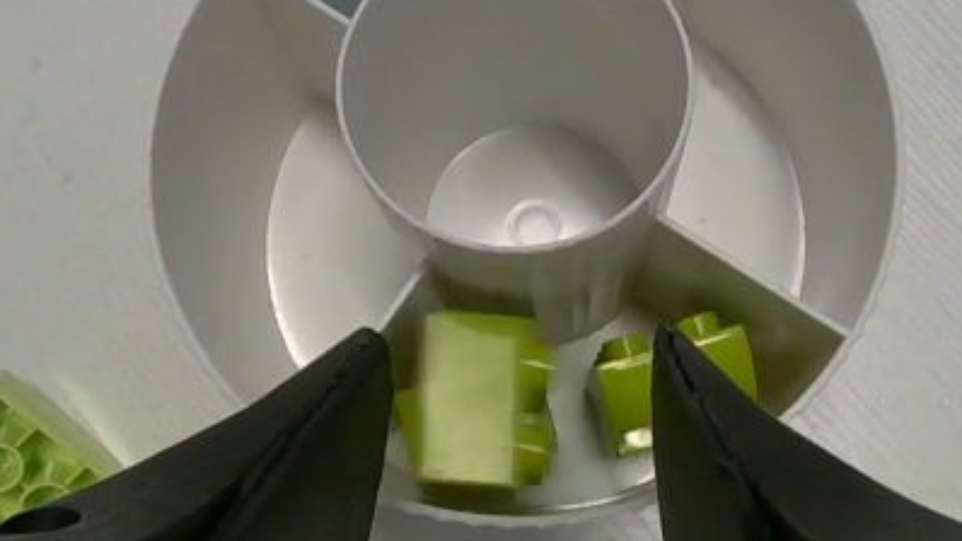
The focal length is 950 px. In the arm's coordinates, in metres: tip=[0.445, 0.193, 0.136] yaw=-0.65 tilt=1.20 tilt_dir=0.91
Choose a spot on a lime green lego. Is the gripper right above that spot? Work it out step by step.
Lime green lego: at (13, 452)
Spot straight below the gripper: (524, 385)
Error right in the picture ≈ -0.132 m
Error up in the picture ≈ -0.007 m
Picture right, in the arm's axes = (cos(yaw), sin(yaw)) = (cos(-0.65), sin(-0.65)) = (0.796, -0.605)
Picture up, in the arm's axes = (-sin(yaw), cos(yaw)) = (0.605, 0.796)
Move = error right × picture right + error up × picture up = -0.132 × (0.796, -0.605) + (-0.007) × (0.605, 0.796) = (-0.109, 0.074) m
Goal = tip + move = (0.445, 0.193) + (-0.109, 0.074) = (0.336, 0.267) m
Distance to move = √((-0.109)² + 0.074²) = 0.132 m
Lined up (within 0.02 m)? 0.132 ≥ 0.02, so no
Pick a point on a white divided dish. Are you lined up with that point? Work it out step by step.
White divided dish: at (298, 245)
Spot straight below the gripper: (524, 385)
Error right in the picture ≈ -0.063 m
Error up in the picture ≈ 0.049 m
Picture right, in the arm's axes = (cos(yaw), sin(yaw)) = (cos(-0.65), sin(-0.65)) = (0.796, -0.605)
Picture up, in the arm's axes = (-sin(yaw), cos(yaw)) = (0.605, 0.796)
Move = error right × picture right + error up × picture up = -0.063 × (0.796, -0.605) + 0.049 × (0.605, 0.796) = (-0.021, 0.077) m
Goal = tip + move = (0.445, 0.193) + (-0.021, 0.077) = (0.424, 0.270) m
Distance to move = √((-0.021)² + 0.077²) = 0.080 m
Lined up (within 0.02 m)? 0.080 ≥ 0.02, so no
